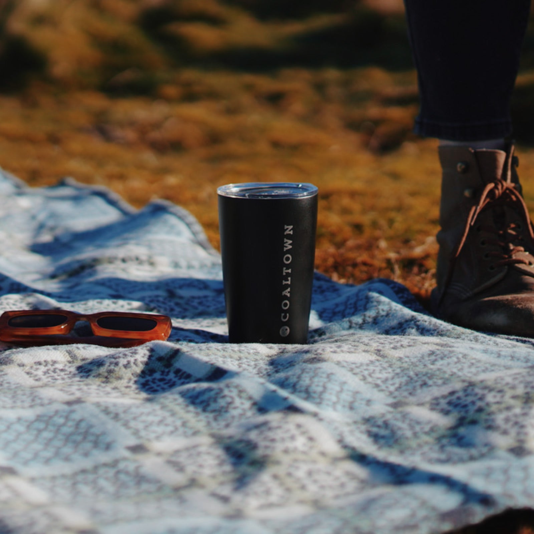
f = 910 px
**Question:** From where this photo was taken, how far away is the dark sunglasses lens seen at [37, 321]? No need to be exact.
**Answer:** 83cm

**Question:** If I'm looking through this camera, how far away is the spot at pixel [531, 415]? No need to be exact.
**Answer:** 66cm

**Question:** Quick one: depth of the black travel tumbler? No need to be exact.
**Answer:** 79cm

